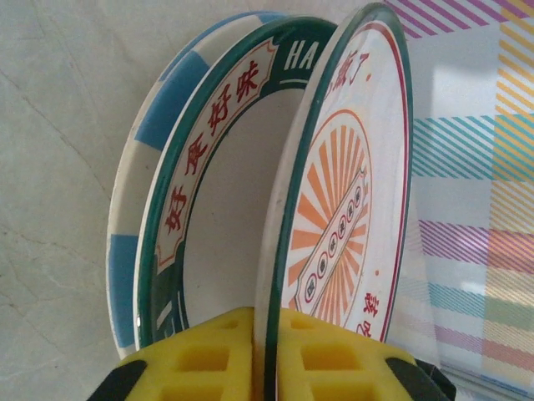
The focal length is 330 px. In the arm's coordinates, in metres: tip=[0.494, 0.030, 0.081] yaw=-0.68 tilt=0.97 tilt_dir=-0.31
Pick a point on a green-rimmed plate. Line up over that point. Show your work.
Green-rimmed plate: at (330, 255)
Where the gripper would land: (185, 295)
Gap right in the image ≈ 0.070 m
Gap up in the image ≈ 0.000 m
Image right, in the arm's axes = (cos(yaw), sin(yaw)) = (cos(-0.68), sin(-0.68)) = (0.778, -0.629)
Image up, in the arm's axes = (-sin(yaw), cos(yaw)) = (0.629, 0.778)
Move = gap right × image right + gap up × image up = 0.070 × (0.778, -0.629) + 0.000 × (0.629, 0.778) = (0.054, -0.044) m
Goal = tip + move = (0.494, 0.030) + (0.054, -0.044) = (0.548, -0.014) m
Length of the move = √(0.054² + (-0.044)²) = 0.070 m
Lined up before the move (within 0.02 m)? 0.070 ≥ 0.02, so no
